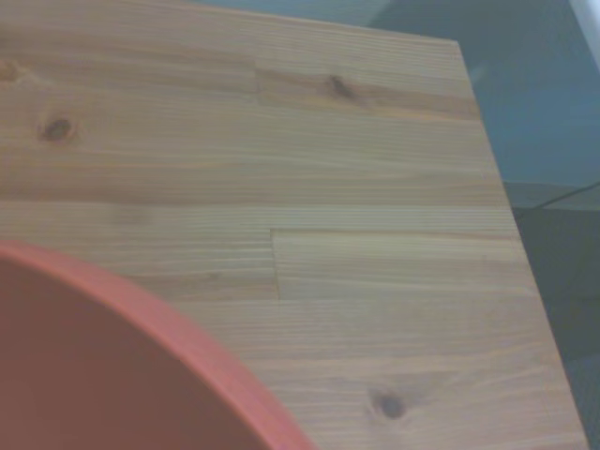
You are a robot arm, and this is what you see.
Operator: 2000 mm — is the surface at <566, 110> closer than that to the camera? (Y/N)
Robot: Y
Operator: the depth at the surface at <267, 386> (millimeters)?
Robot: 312 mm
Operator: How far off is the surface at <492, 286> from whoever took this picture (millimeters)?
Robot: 388 mm
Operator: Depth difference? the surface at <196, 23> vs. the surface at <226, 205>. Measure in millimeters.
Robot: 56 mm
